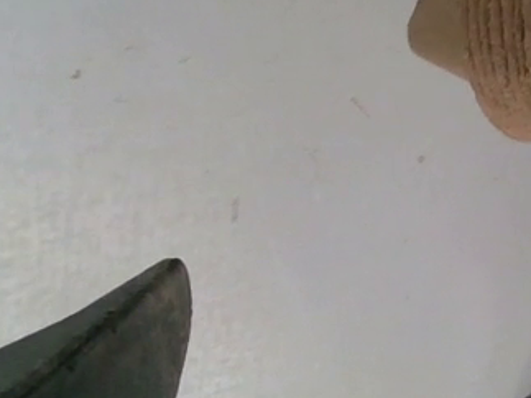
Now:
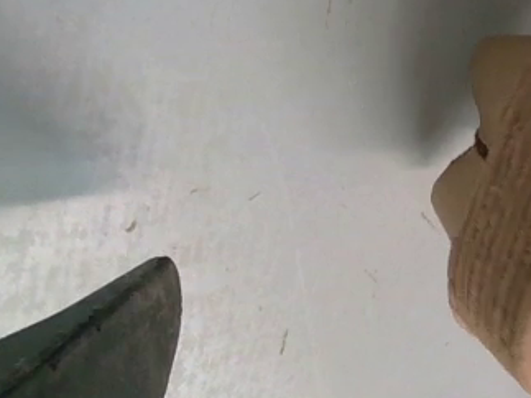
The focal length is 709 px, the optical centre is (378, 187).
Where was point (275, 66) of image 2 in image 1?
out of view
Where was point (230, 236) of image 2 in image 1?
[167, 94]
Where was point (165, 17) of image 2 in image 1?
out of view
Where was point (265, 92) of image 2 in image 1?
out of view
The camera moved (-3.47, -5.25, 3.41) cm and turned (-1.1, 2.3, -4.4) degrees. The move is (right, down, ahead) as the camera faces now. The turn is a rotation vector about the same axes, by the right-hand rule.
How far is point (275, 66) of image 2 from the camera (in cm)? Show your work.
In image 1: out of view, so can't triangulate
Depth by eye: about 17.0 cm
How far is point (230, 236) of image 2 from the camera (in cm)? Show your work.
In image 1: (167, 94)
Lens distortion: small
With the camera's turn undone = (167, 94) rotated by (1.1, -2.3, 4.4) degrees = (143, 62)
Parallax in y = 62 - 236 = -174 px
Pixels from centre = 62 - 187 = -125 px
Depth = (focal length * move down - pixels from centre * move ahead) / parallax = (709 * (-5.25) - (-125) * 3.41) / (-174) = (-3722.25 - (-426.25)) / (-174) = -3296 / (-174) = 18.9 cm
